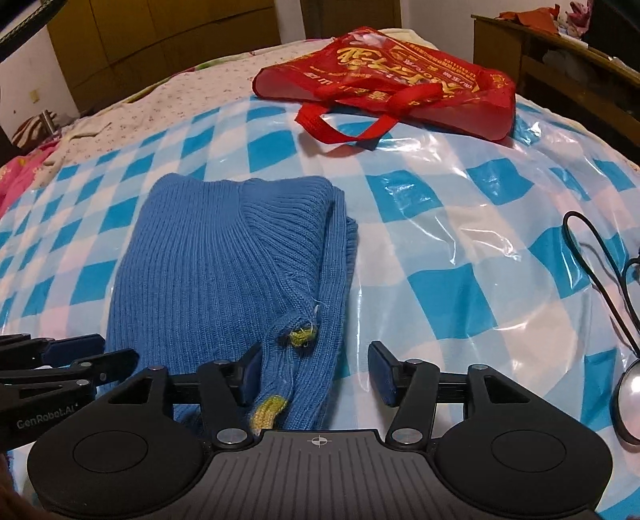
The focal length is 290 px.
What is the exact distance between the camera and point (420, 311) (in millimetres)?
186

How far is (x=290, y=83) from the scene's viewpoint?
0.40 metres

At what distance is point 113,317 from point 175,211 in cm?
10.3

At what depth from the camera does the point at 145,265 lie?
0.624 ft

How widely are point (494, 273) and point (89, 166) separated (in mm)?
689

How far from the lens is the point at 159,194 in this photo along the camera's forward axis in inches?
10.07

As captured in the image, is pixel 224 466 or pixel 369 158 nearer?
pixel 224 466

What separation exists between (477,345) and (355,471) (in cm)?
14.9

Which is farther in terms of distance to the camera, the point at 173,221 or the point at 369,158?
the point at 369,158

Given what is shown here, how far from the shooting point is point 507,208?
22.8 cm

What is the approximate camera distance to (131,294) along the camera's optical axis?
0.591ft

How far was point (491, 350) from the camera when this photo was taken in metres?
0.16

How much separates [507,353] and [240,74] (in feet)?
2.66

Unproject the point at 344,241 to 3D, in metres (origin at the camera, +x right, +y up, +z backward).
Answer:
(0.016, 0.023, -0.198)

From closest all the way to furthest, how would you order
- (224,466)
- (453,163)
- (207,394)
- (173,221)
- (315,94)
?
(224,466) < (207,394) < (173,221) < (453,163) < (315,94)

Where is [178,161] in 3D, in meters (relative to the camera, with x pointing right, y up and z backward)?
(-0.205, 0.167, -0.374)

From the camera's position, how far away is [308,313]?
0.477ft

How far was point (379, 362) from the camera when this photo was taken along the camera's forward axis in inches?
4.57

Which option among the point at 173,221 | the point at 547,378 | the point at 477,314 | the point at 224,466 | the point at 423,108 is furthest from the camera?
the point at 423,108

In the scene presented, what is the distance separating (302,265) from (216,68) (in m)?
0.94

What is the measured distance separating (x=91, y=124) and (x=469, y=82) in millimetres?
993

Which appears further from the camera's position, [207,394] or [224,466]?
[207,394]

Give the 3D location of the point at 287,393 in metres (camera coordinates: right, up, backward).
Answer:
(-0.015, -0.053, -0.128)
